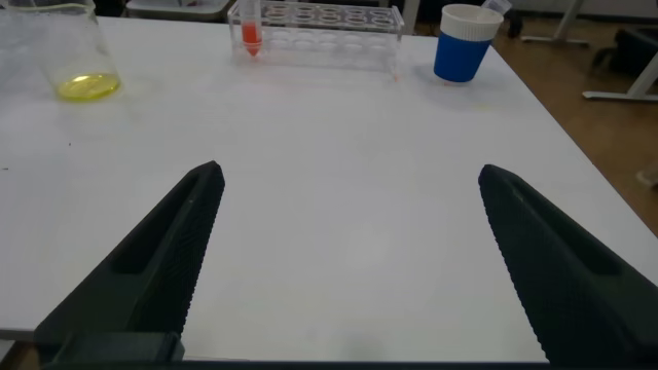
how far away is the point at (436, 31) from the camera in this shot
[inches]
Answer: Roughly 108.4 inches
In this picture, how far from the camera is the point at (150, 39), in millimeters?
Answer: Roughly 558 millimeters
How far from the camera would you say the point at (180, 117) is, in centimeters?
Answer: Roughly 39.6 centimeters
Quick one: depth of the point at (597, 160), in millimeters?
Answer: Roughly 1580 millimeters
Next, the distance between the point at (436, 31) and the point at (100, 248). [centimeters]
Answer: Roughly 303.8 centimeters
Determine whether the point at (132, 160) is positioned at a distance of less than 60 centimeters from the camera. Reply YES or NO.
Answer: YES
